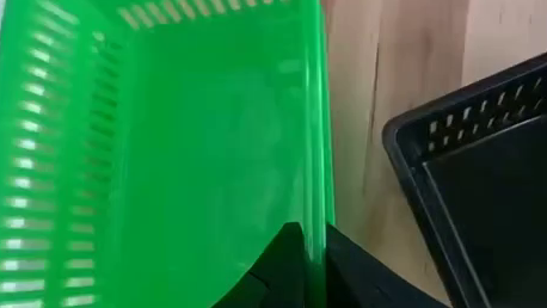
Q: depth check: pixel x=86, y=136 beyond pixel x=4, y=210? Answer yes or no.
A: yes
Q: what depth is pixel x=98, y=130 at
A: 19.0 cm
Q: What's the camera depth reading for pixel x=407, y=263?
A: 19.6 cm
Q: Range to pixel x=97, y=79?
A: 19.4 cm
